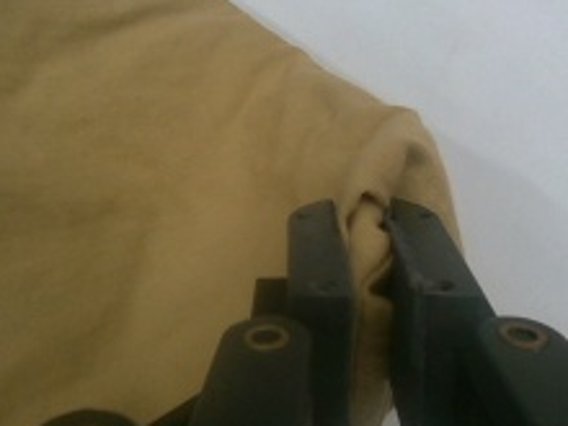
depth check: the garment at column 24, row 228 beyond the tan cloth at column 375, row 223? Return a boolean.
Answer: true
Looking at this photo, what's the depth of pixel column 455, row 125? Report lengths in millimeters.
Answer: roughly 188 millimeters
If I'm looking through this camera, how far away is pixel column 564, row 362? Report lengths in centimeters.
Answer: roughly 6.2 centimeters
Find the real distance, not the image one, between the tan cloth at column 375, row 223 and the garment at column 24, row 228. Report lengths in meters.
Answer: roughly 0.103 meters
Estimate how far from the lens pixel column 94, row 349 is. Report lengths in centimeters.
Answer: roughly 13.7 centimeters
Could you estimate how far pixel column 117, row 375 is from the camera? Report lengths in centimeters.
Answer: roughly 13.5 centimeters
